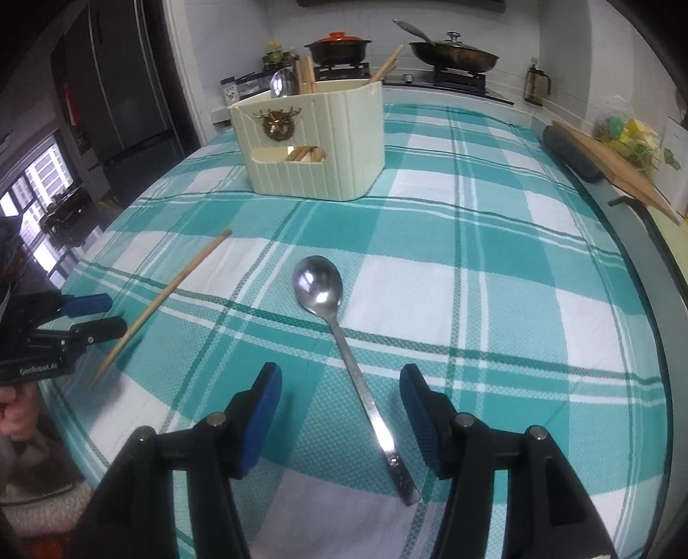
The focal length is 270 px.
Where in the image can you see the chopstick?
[164,294]

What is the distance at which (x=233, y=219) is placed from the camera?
281mm

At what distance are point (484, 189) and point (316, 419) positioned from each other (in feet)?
1.017

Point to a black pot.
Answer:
(340, 45)

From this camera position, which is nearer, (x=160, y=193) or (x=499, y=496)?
(x=499, y=496)

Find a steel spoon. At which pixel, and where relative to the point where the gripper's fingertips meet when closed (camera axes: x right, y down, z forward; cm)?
(340, 344), offset (0.0, -0.6, 4.0)

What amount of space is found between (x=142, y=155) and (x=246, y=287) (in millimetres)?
1191

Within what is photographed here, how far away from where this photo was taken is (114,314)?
0.692ft

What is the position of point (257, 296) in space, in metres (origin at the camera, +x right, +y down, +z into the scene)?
(-0.064, 0.000, 0.202)

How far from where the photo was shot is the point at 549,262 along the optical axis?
7.59 inches

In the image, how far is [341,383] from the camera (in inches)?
6.05

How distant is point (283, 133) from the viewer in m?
0.223

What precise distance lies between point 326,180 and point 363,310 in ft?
0.500

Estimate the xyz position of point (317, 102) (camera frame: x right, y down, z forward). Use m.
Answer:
(-0.020, -0.173, 0.188)

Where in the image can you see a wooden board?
(615, 168)

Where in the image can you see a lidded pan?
[452,54]

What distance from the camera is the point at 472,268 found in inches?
7.79

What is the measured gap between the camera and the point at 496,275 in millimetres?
191

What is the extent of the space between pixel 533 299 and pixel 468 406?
10.8cm

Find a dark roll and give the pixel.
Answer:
[568, 155]

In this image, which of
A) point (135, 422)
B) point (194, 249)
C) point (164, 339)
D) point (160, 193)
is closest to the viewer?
point (135, 422)

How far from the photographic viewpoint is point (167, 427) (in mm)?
138

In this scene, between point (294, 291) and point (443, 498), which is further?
point (294, 291)
